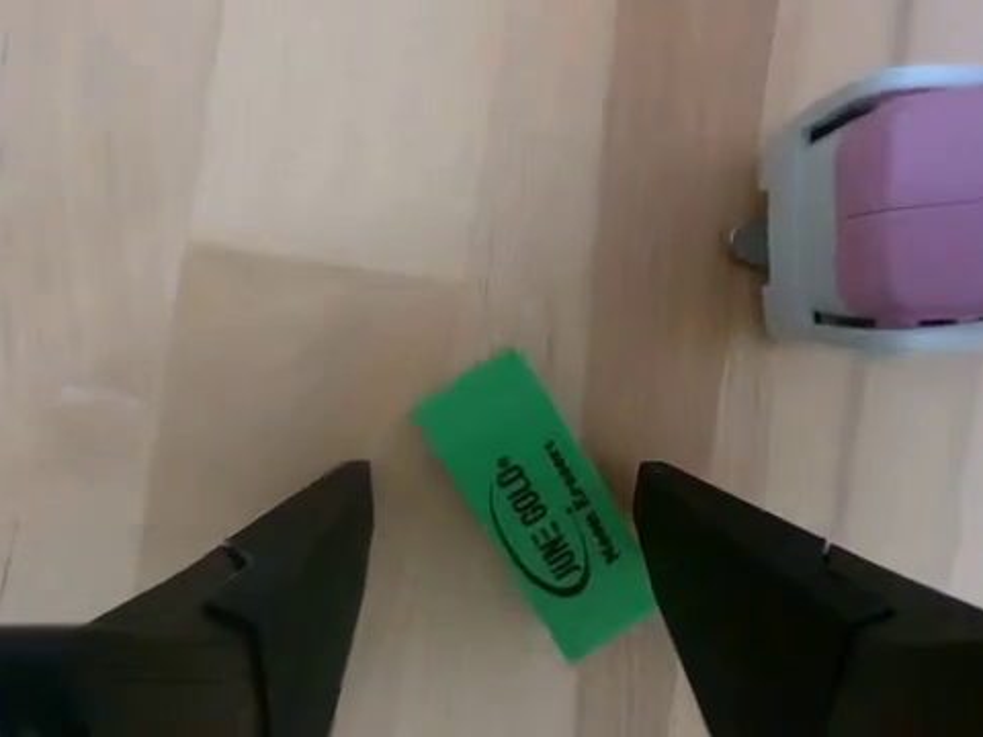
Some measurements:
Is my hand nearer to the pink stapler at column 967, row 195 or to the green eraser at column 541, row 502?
The green eraser.
